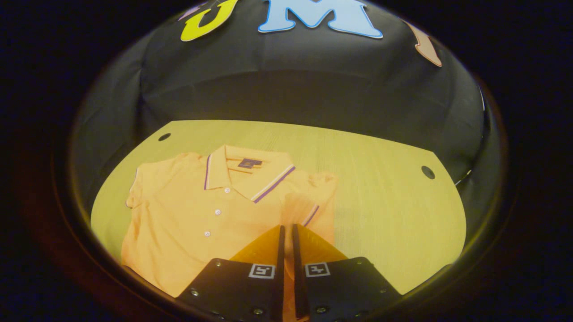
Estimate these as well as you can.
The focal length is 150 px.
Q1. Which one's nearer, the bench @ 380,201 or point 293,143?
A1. The bench @ 380,201.

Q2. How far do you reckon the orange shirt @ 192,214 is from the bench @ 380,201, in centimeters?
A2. 30.1 cm.

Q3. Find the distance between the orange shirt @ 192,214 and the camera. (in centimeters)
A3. 17.1 cm.

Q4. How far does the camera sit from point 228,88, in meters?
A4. 0.351 m.

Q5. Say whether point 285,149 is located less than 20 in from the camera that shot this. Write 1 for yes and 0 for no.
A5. 1

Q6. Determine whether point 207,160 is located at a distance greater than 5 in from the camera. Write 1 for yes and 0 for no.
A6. 1

